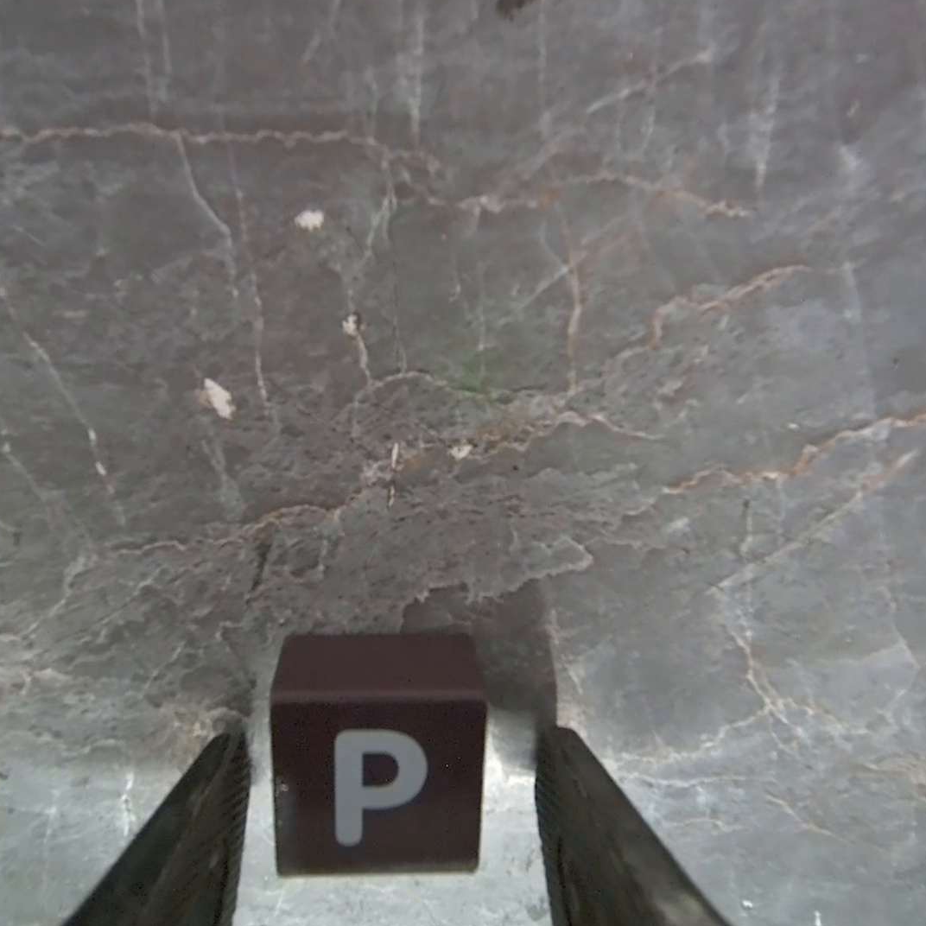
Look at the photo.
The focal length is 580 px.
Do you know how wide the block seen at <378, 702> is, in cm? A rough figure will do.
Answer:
approximately 3 cm
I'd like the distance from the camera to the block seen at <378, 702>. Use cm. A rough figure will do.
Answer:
approximately 8 cm
